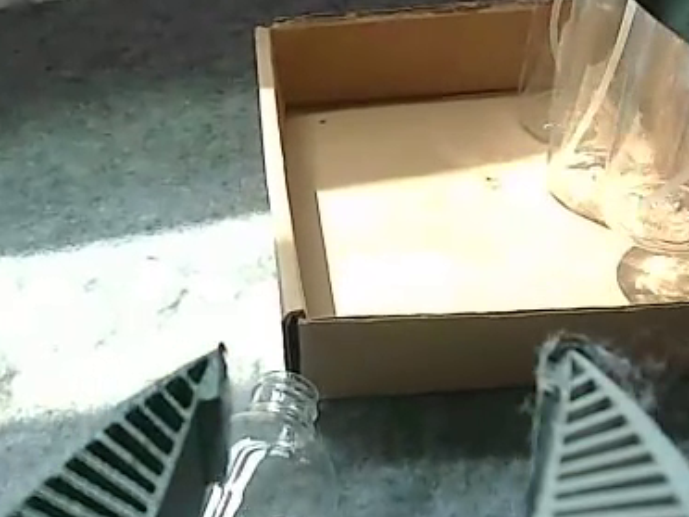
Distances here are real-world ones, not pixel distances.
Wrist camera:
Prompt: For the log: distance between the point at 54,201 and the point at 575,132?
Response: 19.9 centimeters

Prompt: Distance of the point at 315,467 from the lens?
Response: 24.3 centimeters

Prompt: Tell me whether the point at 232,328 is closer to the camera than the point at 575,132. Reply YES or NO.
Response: YES

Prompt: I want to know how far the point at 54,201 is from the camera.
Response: 31.9 centimeters

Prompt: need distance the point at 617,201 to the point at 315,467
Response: 14.7 centimeters

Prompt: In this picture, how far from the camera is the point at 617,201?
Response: 30.8 centimeters

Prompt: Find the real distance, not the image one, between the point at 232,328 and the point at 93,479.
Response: 17.7 centimeters

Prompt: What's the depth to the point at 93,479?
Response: 10.1 centimeters

